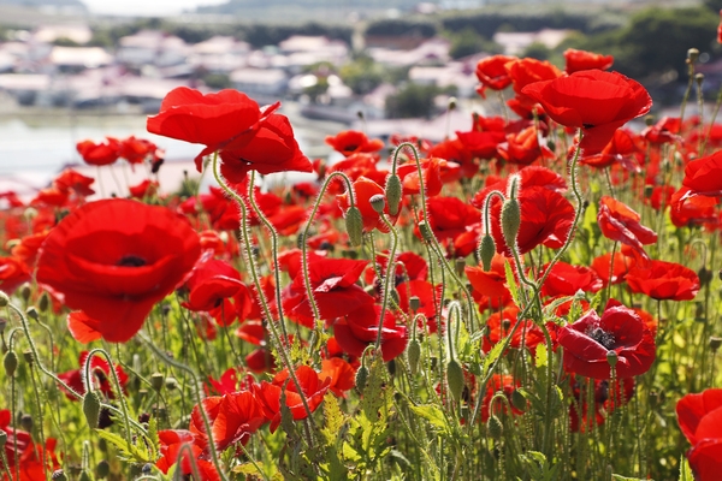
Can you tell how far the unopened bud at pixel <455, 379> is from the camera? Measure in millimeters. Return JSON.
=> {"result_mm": 579}
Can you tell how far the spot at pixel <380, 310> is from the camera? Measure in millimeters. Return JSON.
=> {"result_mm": 689}
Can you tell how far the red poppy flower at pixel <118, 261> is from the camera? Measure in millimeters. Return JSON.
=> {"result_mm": 515}
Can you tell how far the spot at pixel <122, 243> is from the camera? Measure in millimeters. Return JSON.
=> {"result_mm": 516}
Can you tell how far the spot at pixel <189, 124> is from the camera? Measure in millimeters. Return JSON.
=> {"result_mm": 562}
